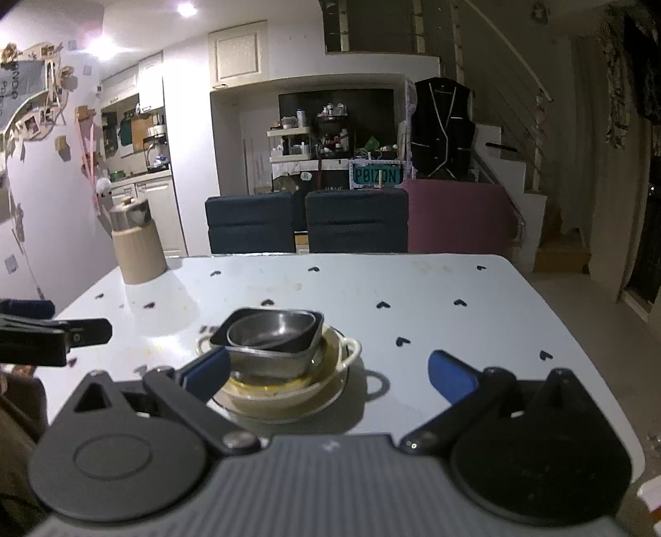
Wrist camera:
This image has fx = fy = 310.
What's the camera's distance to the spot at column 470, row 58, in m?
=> Estimated at 1.601 m.
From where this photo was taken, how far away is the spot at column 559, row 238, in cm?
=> It's 232.6 cm away.
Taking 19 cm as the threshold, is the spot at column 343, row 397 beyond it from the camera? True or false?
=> True.
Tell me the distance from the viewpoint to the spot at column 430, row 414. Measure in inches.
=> Maybe 13.9 in.
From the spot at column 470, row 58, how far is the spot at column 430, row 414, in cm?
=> Straight line: 233.0 cm.
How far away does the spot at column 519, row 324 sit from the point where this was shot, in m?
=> Approximately 0.495 m.
